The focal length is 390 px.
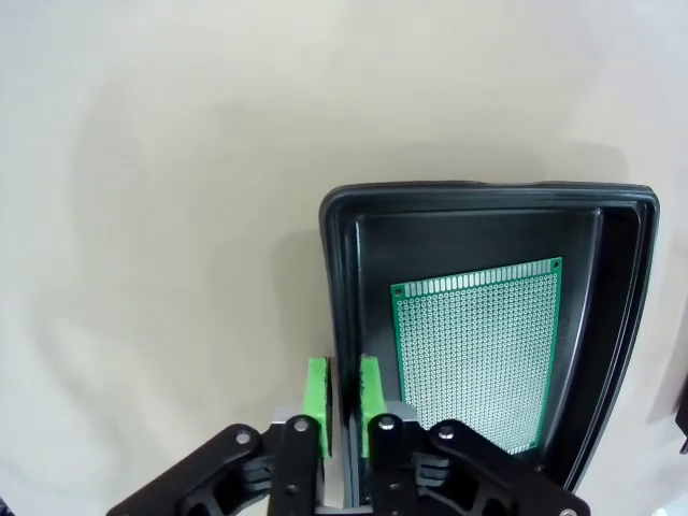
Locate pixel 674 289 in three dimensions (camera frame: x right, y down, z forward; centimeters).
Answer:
(19.8, 1.6, 17.1)

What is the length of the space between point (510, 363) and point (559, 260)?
5.6cm

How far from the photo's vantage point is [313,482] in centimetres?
8.4

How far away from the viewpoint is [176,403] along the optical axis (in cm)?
17.2

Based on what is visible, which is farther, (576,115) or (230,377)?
(230,377)

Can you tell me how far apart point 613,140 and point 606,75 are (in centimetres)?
3.1

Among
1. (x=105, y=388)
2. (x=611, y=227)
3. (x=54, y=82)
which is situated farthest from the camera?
(x=105, y=388)

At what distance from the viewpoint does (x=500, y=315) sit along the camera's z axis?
0.17 meters

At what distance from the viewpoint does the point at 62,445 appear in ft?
0.60

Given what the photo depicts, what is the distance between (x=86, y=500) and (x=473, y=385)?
11.11 inches

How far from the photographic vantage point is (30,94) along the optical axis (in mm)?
120

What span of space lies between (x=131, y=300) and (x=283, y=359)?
73 millimetres

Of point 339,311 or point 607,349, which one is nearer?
point 339,311

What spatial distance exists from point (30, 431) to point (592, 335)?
0.35 metres

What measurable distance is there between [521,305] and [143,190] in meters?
0.17

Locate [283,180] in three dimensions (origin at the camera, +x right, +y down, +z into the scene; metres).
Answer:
(-0.023, -0.031, 0.142)

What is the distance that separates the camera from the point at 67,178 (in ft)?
0.44

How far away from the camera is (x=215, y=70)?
0.13 m

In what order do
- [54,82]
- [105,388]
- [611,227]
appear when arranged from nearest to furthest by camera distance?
[54,82] → [611,227] → [105,388]

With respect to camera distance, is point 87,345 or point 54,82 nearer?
point 54,82

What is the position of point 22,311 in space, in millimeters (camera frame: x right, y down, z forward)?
(-171, 26, 152)

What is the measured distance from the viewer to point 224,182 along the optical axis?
5.55 inches

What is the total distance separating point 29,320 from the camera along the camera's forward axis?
0.506ft
